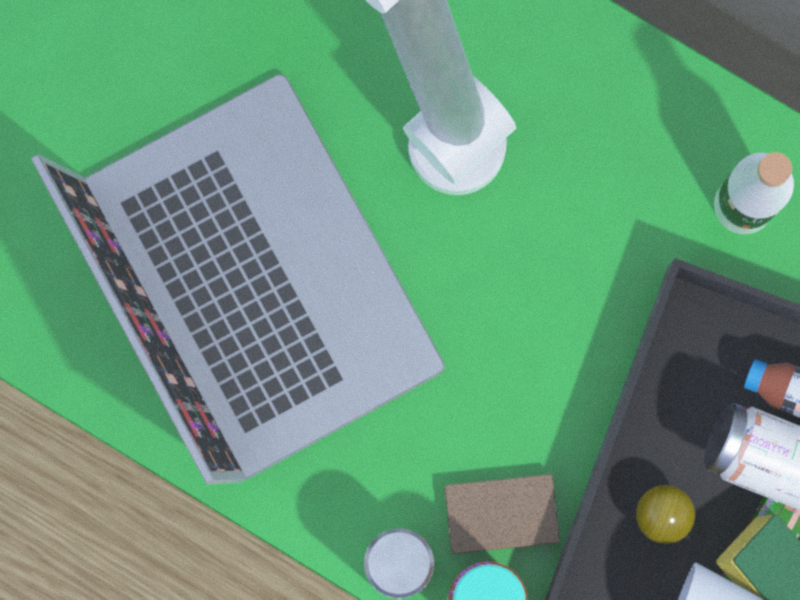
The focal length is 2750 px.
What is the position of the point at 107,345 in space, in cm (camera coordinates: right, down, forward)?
(-29.2, 4.5, 274.5)

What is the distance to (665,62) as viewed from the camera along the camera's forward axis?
9.113 feet

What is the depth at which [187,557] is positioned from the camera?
3.526m

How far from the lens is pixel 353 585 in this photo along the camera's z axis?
2.719 metres

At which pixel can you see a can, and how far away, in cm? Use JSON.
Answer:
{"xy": [399, 563], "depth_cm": 260.0}

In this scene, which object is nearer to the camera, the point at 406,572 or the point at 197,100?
the point at 406,572

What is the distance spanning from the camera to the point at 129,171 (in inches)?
108.35

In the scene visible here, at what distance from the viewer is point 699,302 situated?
2748 mm

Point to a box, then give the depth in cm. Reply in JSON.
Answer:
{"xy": [501, 514], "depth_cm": 270.2}

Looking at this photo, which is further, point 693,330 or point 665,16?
point 665,16

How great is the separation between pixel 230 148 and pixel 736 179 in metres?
0.511

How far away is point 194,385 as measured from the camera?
8.889 ft

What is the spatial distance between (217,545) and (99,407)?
2.688ft

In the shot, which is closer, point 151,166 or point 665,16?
point 151,166

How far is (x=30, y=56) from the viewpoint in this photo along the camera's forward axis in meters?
2.777

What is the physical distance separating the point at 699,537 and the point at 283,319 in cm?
46.6

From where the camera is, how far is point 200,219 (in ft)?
9.009

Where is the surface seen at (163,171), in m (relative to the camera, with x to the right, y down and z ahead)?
(-0.237, -0.129, 2.752)

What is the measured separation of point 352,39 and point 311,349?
1.046 ft
